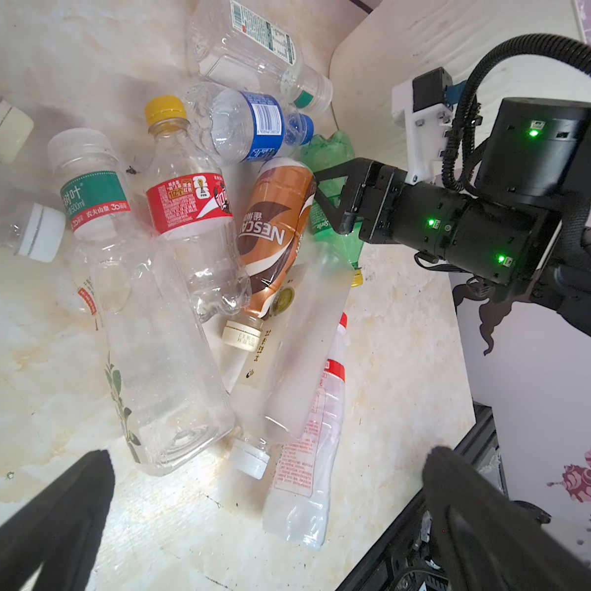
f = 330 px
**Would the fingertips move past the white-green label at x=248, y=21 with the gripper advancing 100 mm? Yes or no?**
No.

**Which way must the bottle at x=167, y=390 move, left or right in the image, to line up with the gripper?**
Right.

**Is the white-green label to the left of the parallel jaws? Yes or no?**
Yes.

**i need to know: does the white-green label go farther from the camera or closer to the camera when it's moved to the bottle?**
Closer.

